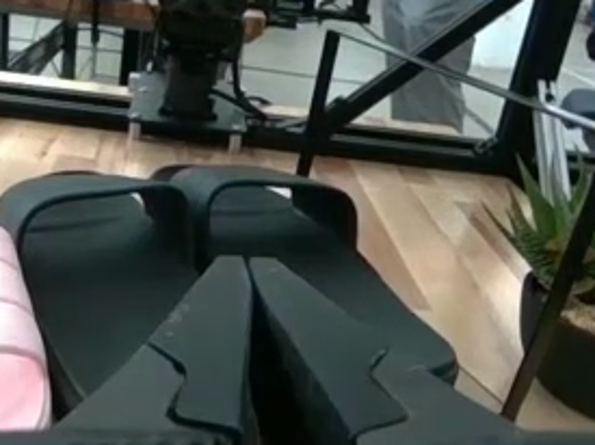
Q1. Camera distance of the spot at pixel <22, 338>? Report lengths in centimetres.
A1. Depth: 24.7 cm.

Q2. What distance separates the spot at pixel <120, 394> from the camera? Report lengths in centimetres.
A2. Looks like 6.4 cm.

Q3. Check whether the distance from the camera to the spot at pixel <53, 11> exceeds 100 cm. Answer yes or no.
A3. yes

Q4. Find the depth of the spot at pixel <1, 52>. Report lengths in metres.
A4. The camera is 1.805 m from the spot at pixel <1, 52>.

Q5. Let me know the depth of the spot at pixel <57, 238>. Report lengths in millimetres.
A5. About 349 mm.

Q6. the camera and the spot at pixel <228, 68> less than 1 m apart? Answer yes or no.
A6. yes

